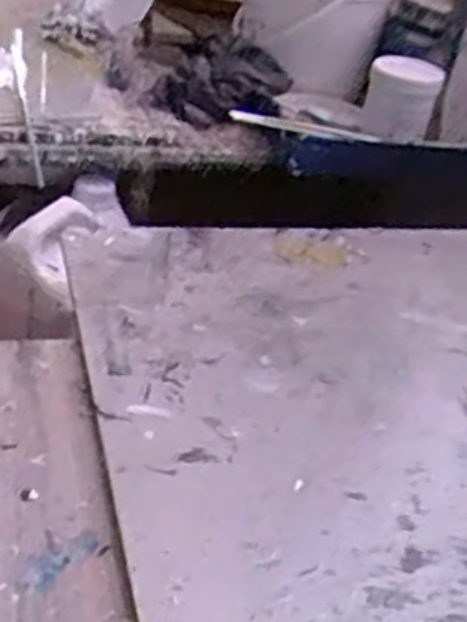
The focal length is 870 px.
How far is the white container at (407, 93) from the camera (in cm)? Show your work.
Endpoints: (410, 57), (392, 139)
True size ≈ 9.5 cm
Size in the image = sqrt((410 - 392)^2 + (139 - 57)^2) = 84 px
Depth = focal length * true size / size in the image = 870 * 9.5 / 84 = 98.4 cm
